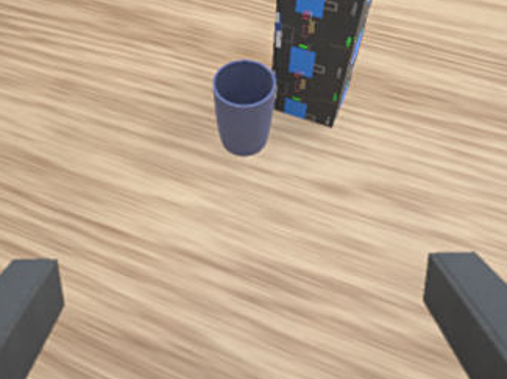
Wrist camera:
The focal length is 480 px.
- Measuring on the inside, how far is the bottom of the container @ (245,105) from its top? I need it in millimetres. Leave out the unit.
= 62
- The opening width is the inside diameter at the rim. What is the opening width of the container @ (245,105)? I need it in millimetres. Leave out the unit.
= 42
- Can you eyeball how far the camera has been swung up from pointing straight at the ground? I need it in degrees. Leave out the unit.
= 29
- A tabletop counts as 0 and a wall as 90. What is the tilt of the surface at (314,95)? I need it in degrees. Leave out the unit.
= 90
